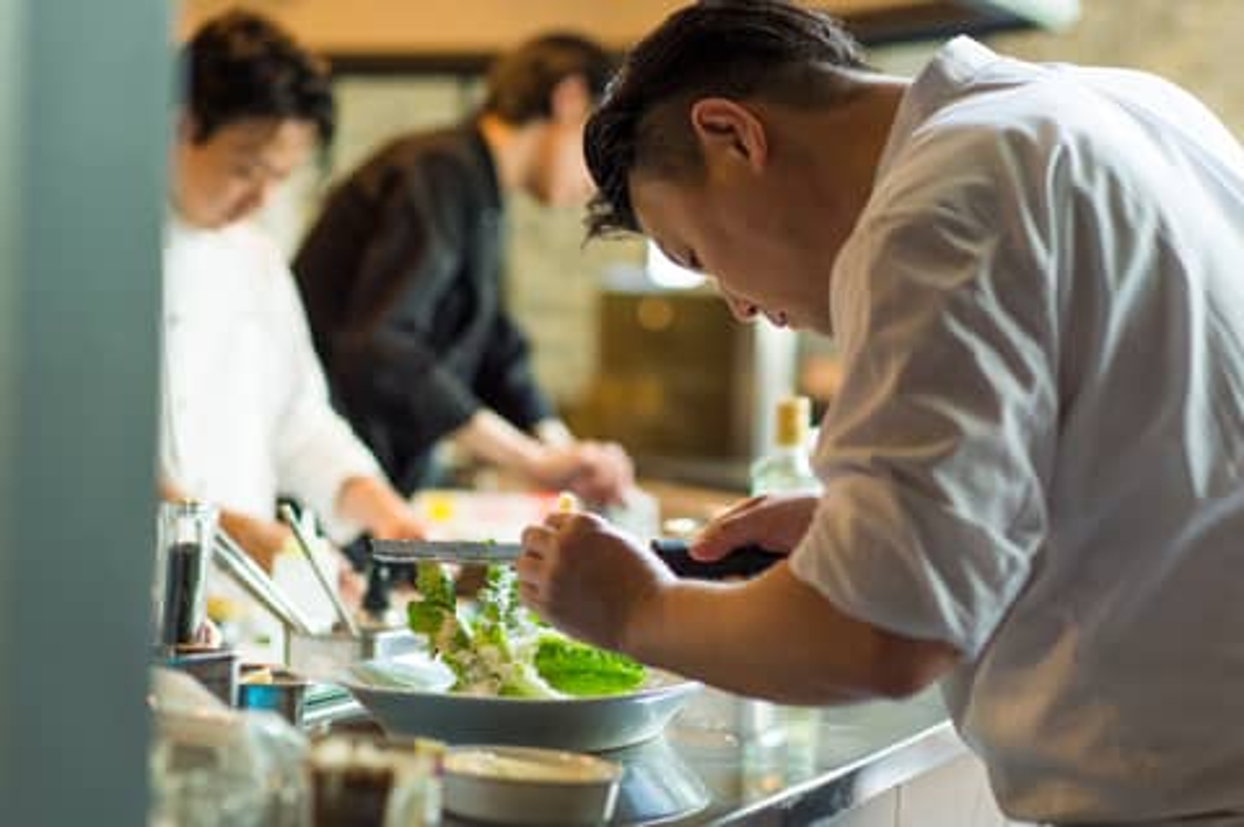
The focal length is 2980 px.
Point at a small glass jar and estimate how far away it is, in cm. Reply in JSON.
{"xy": [182, 571], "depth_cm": 248.5}
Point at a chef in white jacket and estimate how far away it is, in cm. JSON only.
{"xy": [255, 309], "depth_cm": 383.6}
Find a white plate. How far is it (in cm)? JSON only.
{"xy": [511, 714], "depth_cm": 242.2}
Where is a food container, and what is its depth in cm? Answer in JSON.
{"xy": [208, 670], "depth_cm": 240.0}
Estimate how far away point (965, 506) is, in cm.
205.0
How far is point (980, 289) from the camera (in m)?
2.079
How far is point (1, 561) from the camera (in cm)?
179.2
